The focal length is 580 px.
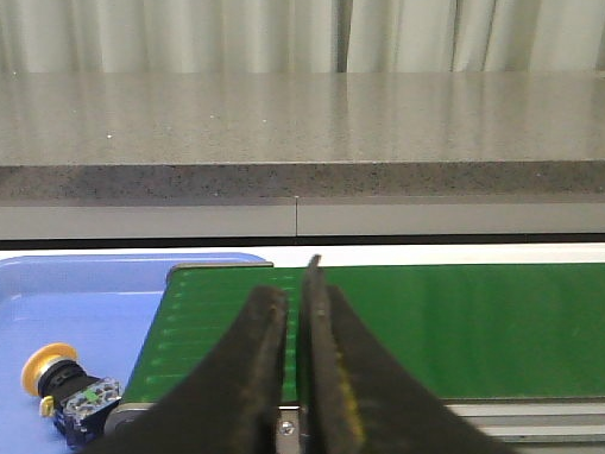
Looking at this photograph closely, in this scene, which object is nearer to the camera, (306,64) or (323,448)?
(323,448)

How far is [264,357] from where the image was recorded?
89 millimetres

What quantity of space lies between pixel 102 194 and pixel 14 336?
0.596 feet

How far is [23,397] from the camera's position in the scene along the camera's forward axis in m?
0.409

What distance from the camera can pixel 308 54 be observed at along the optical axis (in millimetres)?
1100

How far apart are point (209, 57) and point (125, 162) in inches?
22.29

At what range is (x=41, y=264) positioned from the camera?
1.745ft

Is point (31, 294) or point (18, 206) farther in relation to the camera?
point (18, 206)

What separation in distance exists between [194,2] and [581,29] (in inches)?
28.91

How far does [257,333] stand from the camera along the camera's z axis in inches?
3.78

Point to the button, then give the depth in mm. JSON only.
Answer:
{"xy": [65, 383], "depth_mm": 379}

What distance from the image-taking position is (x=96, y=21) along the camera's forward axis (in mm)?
1069

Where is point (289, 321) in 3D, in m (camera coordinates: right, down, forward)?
(-0.008, 0.059, 0.370)

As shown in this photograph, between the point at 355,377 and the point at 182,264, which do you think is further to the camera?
the point at 182,264

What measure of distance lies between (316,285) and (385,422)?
0.047m

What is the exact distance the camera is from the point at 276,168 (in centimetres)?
59.8

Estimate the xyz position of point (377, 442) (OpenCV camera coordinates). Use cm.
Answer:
(0.8, 2.3, 6.6)

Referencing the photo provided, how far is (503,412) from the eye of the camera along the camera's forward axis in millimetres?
306
